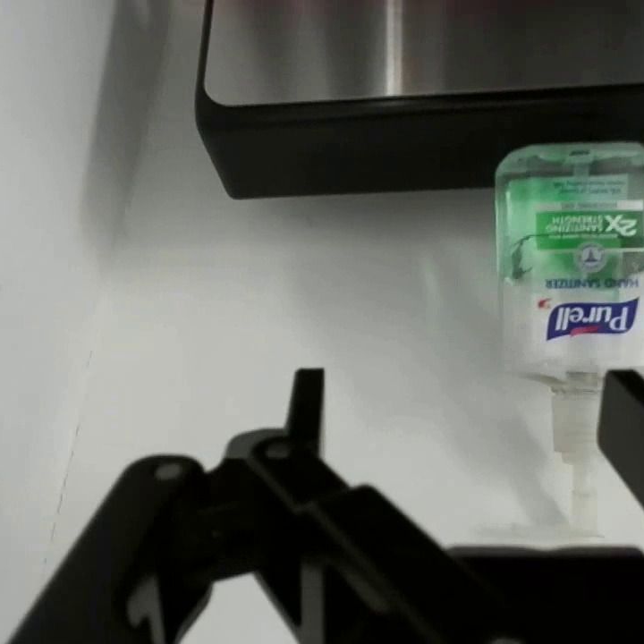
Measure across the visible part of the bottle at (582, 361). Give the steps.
Actual span ~ 17.7 cm
Edges: (578, 144), (586, 532)
Span in the image = sqrt((586 - 578)**2 + (532 - 144)**2) = 388 px
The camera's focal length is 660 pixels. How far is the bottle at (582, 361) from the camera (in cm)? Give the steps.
Depth = focal length * actual span / span in the image = 660 * 17.7 / 388 = 30.1 cm
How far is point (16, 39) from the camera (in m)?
0.31
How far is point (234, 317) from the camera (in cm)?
37.7
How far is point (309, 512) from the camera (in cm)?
9.6
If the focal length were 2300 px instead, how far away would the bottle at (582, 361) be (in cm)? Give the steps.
Depth = focal length * actual span / span in the image = 2300 * 17.7 / 388 = 104.9 cm
